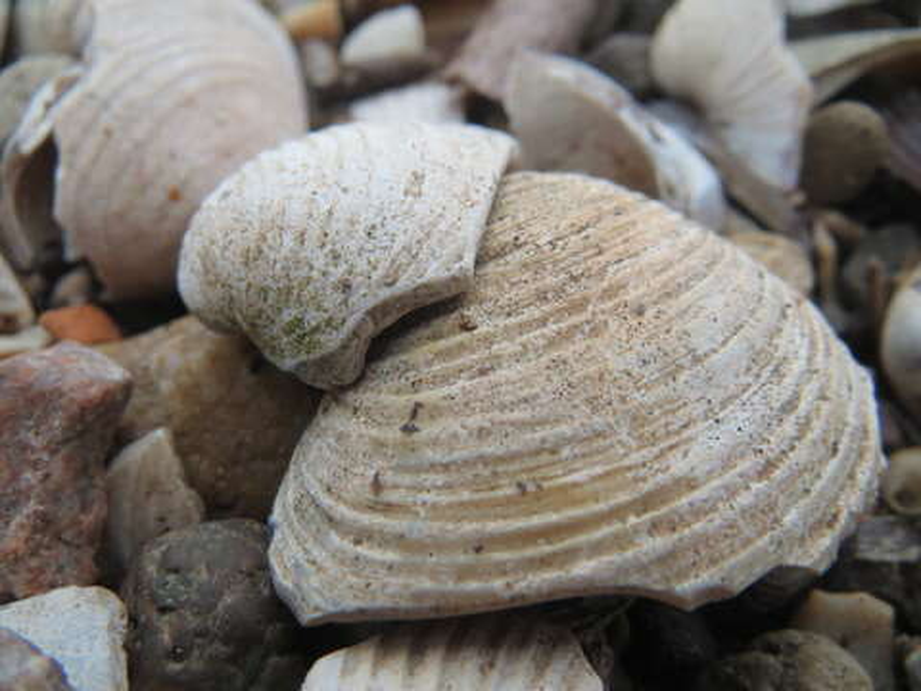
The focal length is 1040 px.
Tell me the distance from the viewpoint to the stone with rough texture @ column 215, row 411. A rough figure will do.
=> 2 in
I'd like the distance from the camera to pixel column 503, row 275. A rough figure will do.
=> 2 in
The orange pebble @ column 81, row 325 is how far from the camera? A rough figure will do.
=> 2 in
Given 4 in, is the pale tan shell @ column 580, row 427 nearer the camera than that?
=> yes
